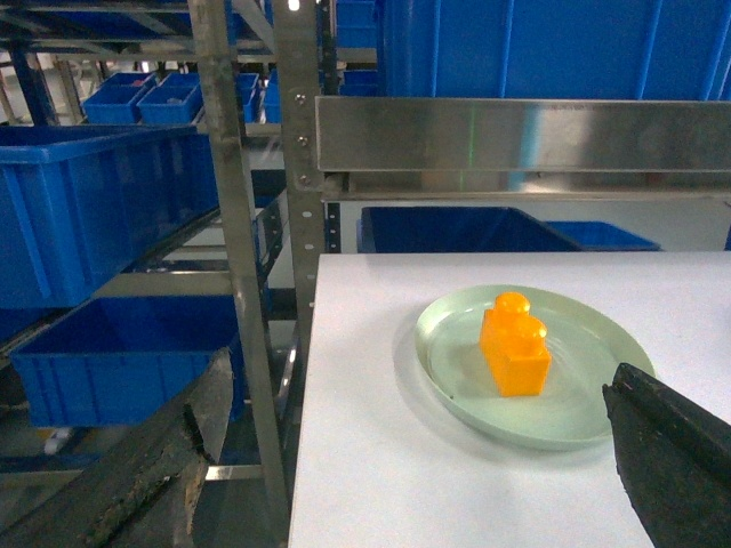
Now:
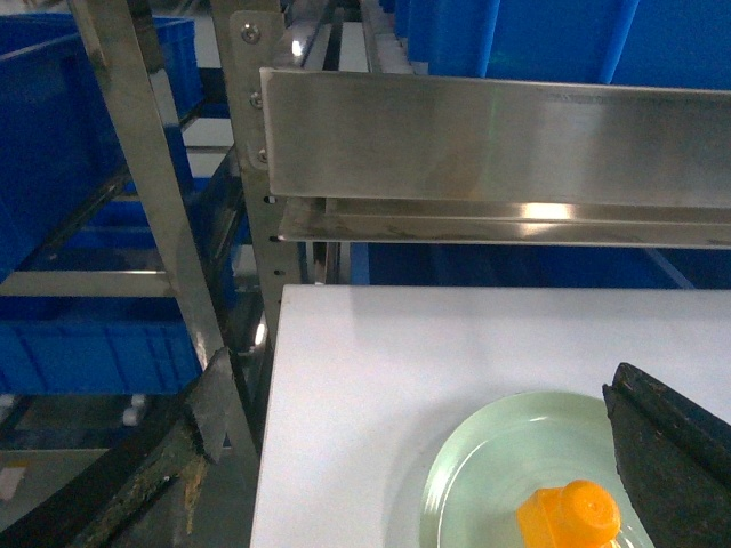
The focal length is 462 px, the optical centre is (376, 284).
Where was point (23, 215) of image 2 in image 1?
[131, 234]
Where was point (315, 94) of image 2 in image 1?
[345, 108]
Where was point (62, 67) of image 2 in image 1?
[161, 145]
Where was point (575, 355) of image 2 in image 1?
[521, 283]
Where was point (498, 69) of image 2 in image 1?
[442, 94]
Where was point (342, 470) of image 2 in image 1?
[364, 333]
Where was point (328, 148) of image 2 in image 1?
[352, 140]
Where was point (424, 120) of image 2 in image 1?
[405, 121]
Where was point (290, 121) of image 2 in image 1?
[331, 124]
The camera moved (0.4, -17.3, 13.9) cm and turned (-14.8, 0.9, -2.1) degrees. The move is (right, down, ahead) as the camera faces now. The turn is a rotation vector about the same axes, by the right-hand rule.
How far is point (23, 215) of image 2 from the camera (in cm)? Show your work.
Same point in image 1: (131, 234)
Lens distortion: small
Corrected for the turn = (131, 234) rotated by (14.8, -0.9, 2.1) degrees = (109, 96)
Shift in y = 96 − 215 = -119 px
Pixels from centre = 96 − 284 = -188 px
Depth = (focal length × move down − pixels from centre × move ahead) ÷ shift = (462 × (-17.3) − (-188) × 13.9) ÷ (-119) = (-7992.6 − (-2613.2)) ÷ (-119) = -5379.4 ÷ (-119) = 45.2 cm
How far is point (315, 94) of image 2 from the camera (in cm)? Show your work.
Same point in image 1: (345, 108)
Lens distortion: small
Corrected for the turn = (345, 108) rotated by (14.8, -0.9, 2.1) degrees = (342, -49)
Shift in y = -49 − 94 = -143 px
Pixels from centre = -49 − 284 = -333 px
Depth = (focal length × move down − pixels from centre × move ahead) ÷ shift = (462 × (-17.3) − (-333) × 13.9) ÷ (-143) = (-7992.6 − (-4628.7)) ÷ (-143) = -3363.9 ÷ (-143) = 23.5 cm
